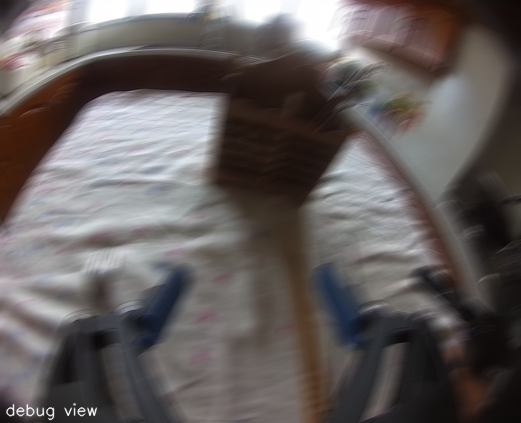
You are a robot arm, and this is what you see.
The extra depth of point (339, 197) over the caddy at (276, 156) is 9.5 cm.
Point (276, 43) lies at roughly 106.1 cm from the camera.
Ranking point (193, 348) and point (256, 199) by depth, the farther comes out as point (256, 199).
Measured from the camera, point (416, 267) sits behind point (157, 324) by 19.4 cm.
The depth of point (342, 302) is 7.8 cm.
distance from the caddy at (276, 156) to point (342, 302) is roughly 17.9 cm
